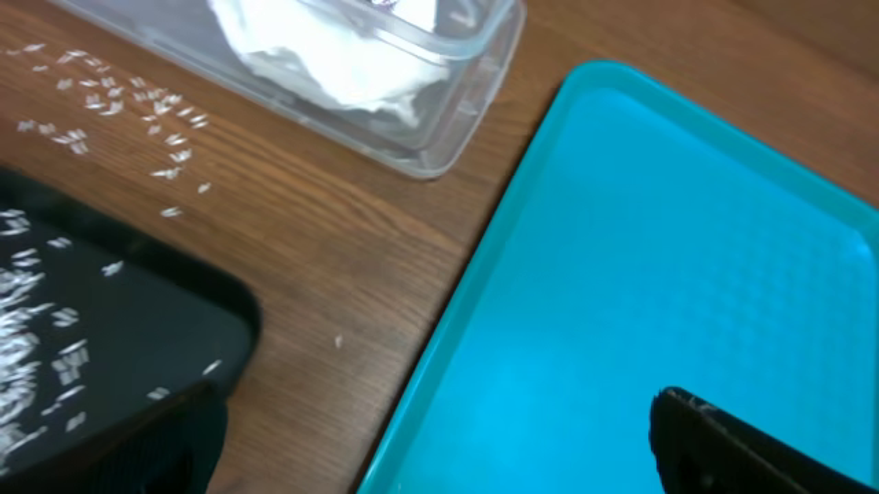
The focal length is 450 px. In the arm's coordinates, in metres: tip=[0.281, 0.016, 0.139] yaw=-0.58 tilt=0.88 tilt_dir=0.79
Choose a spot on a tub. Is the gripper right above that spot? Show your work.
Tub: at (453, 111)
Going straight down, the gripper lands at: (369, 422)
Gap right in the image ≈ 0.039 m
Gap up in the image ≈ 0.193 m
Image right, in the arm's axes = (cos(yaw), sin(yaw)) = (cos(-0.58), sin(-0.58)) = (0.836, -0.548)
Image up, in the arm's axes = (-sin(yaw), cos(yaw)) = (0.548, 0.836)
Move = gap right × image right + gap up × image up = 0.039 × (0.836, -0.548) + 0.193 × (0.548, 0.836) = (0.138, 0.140) m
Target = tip + move = (0.281, 0.016) + (0.138, 0.140) = (0.419, 0.156) m
Length of the move = √(0.138² + 0.140²) = 0.197 m
Lined up (within 0.02 m)? 0.197 ≥ 0.02, so no
